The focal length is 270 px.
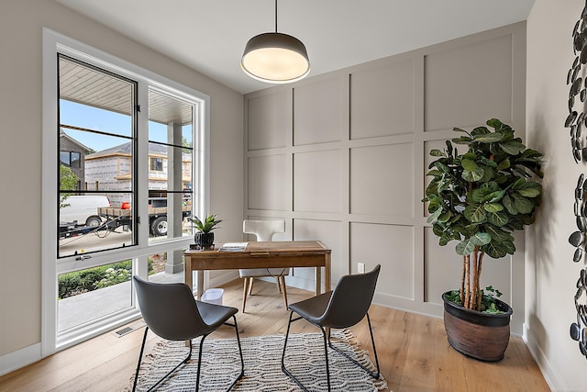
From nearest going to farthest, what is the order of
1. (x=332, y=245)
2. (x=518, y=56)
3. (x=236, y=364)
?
(x=236, y=364), (x=518, y=56), (x=332, y=245)

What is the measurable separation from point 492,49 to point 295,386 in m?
3.18

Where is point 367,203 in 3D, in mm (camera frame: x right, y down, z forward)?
(836, 83, 3041)

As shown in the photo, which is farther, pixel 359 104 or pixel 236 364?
pixel 359 104

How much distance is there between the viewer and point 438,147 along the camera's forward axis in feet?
8.70

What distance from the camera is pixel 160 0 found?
207 cm

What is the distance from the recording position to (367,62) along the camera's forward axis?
302cm

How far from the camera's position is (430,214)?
2.69 meters

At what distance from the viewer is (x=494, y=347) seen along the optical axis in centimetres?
194

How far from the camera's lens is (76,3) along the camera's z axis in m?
2.10

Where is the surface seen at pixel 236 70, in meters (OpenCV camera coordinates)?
(-0.69, -1.51, 3.24)

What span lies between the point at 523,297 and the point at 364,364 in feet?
5.12

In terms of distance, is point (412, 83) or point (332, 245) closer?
point (412, 83)

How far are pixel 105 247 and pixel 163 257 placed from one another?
0.67m

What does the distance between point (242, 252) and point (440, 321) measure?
2043 millimetres

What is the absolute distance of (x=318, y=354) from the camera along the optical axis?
205 centimetres

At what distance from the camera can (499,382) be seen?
1.77 m

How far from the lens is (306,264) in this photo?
227 cm

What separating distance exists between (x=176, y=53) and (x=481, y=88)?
10.0 ft

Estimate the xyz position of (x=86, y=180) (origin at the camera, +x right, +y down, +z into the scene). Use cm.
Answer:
(-182, -14, 236)

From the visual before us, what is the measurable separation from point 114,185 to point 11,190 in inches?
28.8

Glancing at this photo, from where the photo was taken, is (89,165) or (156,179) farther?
(156,179)

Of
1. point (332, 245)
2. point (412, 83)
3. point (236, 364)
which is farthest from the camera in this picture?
point (332, 245)
